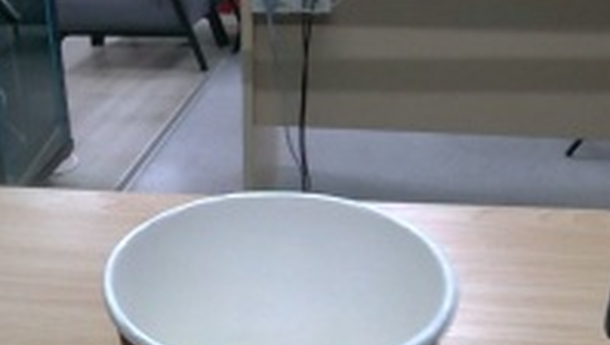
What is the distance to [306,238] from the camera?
21.0 cm

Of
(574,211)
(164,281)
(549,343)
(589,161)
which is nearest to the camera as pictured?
(164,281)

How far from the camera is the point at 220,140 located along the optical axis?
240.5 cm

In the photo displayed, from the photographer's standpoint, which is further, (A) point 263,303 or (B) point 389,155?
(B) point 389,155

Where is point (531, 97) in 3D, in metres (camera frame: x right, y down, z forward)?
(0.484, -0.164, 1.521)

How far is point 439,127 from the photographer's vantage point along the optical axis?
5.105 ft

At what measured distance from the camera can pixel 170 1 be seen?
3244 mm

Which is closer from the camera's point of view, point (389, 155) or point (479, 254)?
point (479, 254)

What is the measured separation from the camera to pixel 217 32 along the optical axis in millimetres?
3660

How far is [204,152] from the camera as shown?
227.4 cm

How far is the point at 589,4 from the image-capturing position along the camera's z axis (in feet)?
4.702

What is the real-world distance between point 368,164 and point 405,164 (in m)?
0.119

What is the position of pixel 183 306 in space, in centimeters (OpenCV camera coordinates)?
(-3.7, 4.0, 19.9)

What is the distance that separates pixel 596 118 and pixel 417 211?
1224 millimetres

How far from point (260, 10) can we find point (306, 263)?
1.304 metres

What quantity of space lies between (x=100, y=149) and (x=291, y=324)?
2.205m

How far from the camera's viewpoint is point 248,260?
209 millimetres

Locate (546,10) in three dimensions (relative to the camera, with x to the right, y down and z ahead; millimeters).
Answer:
(490, -333, 1443)

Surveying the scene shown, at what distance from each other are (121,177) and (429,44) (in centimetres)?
107.1

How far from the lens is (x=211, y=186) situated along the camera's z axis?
202.6 centimetres

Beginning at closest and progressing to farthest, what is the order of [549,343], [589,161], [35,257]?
[549,343]
[35,257]
[589,161]

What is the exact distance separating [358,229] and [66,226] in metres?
0.273

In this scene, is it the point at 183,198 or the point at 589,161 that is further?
the point at 589,161
